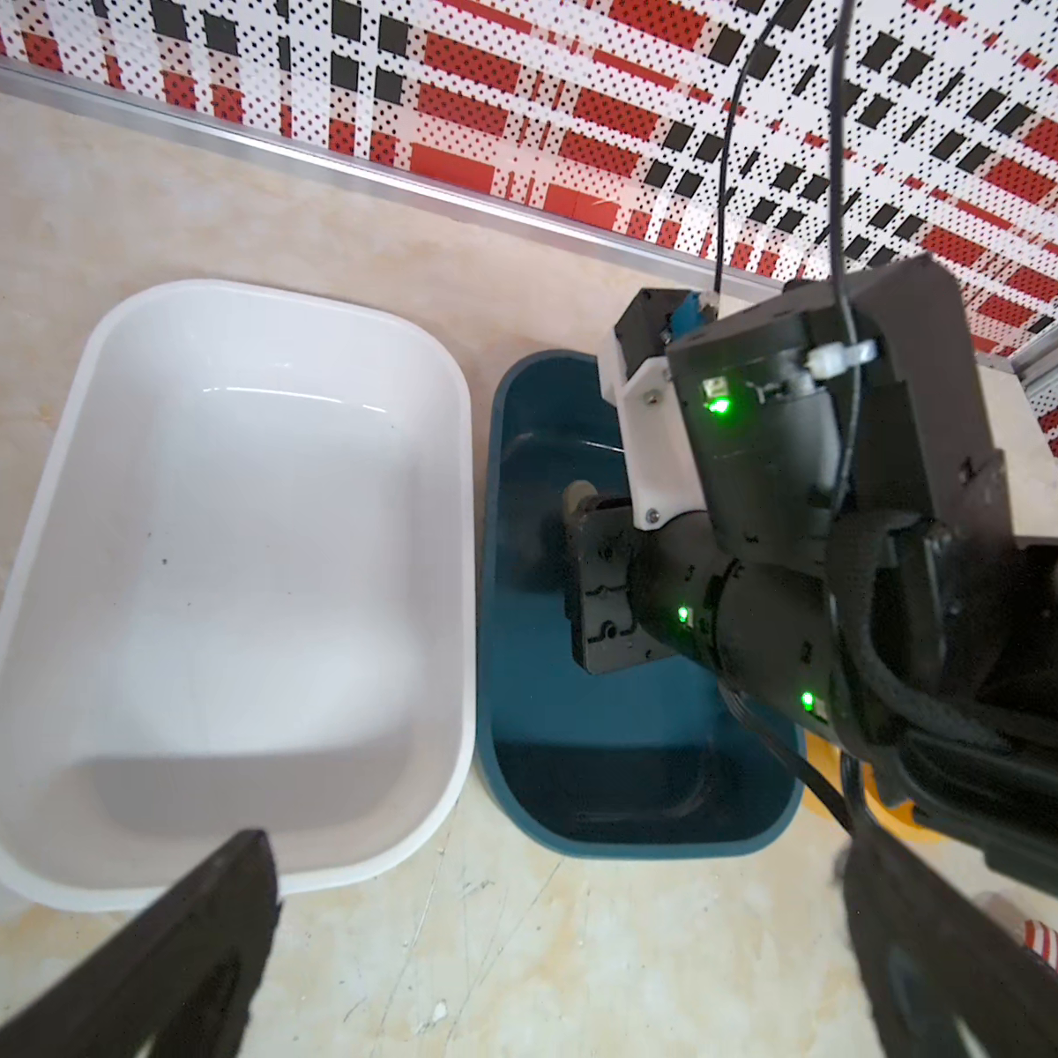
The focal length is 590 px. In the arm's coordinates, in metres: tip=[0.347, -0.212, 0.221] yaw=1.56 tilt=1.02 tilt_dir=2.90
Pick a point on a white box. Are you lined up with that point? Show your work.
White box: at (250, 549)
Spot straight below the gripper: (392, 868)
Gap right in the picture ≈ -0.087 m
Gap up in the picture ≈ 0.132 m
Picture right, in the arm's axes = (cos(yaw), sin(yaw)) = (cos(1.56), sin(1.56)) = (0.011, 1.000)
Picture up, in the arm's axes = (-sin(yaw), cos(yaw)) = (-1.000, 0.011)
Move = gap right * picture right + gap up * picture up = -0.087 * (0.011, 1.000) + 0.132 * (-1.000, 0.011) = (-0.133, -0.086) m
Goal = tip + move = (0.347, -0.212) + (-0.133, -0.086) = (0.214, -0.298) m
Distance to move = sqrt((-0.133)^2 + (-0.086)^2) = 0.158 m
Lined up (within 0.02 m)? 0.158 >= 0.02, so no
